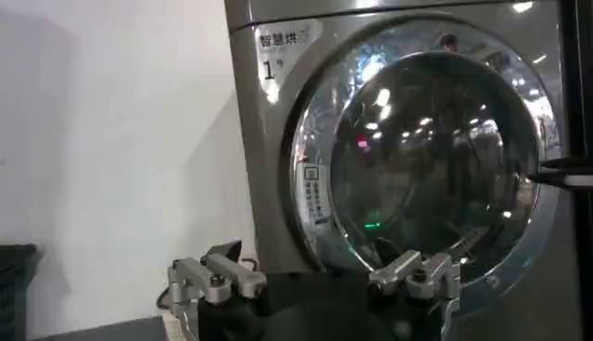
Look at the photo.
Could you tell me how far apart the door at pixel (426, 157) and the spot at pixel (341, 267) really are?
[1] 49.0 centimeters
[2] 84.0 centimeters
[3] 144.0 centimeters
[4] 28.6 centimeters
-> [4] 28.6 centimeters
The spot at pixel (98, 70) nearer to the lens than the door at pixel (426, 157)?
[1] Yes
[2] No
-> [2] No
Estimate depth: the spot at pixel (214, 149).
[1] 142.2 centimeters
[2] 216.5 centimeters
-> [1] 142.2 centimeters
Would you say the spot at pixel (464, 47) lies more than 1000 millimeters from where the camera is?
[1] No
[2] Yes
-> [1] No
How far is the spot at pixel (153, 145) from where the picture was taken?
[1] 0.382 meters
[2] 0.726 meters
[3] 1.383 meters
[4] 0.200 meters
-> [3] 1.383 meters
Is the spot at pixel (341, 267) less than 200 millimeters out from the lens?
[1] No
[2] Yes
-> [1] No
